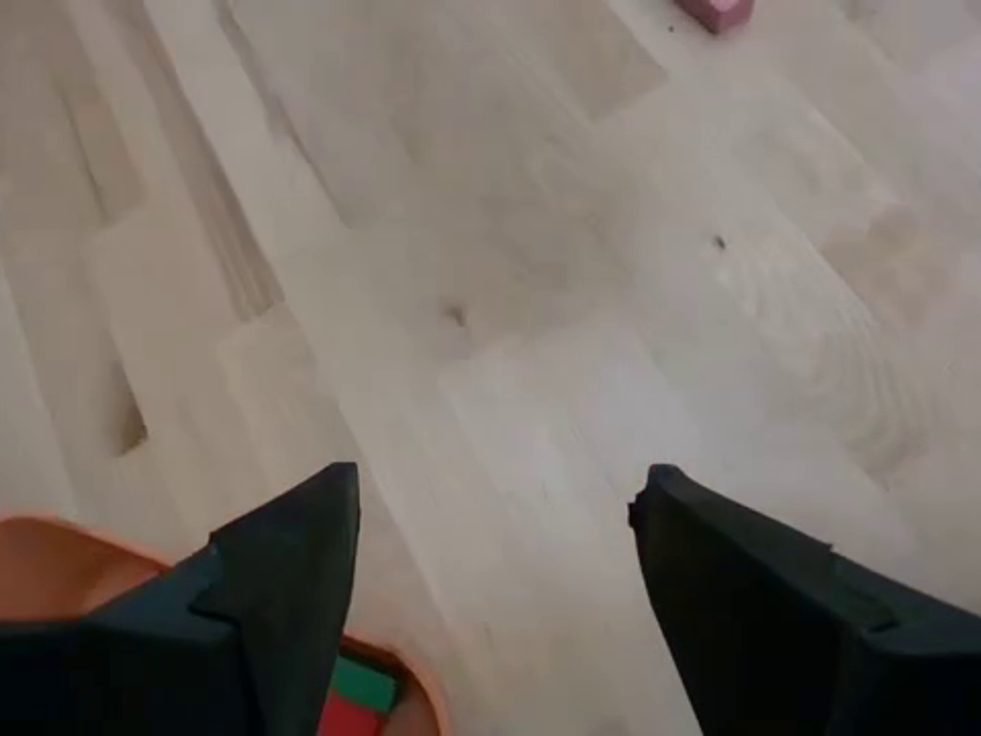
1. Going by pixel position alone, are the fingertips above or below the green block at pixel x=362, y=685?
above
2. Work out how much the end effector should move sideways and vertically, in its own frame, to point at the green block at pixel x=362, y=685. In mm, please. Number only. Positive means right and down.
[-42, 152]
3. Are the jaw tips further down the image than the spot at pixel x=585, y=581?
no
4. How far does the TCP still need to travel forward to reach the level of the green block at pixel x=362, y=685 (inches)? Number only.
4.2
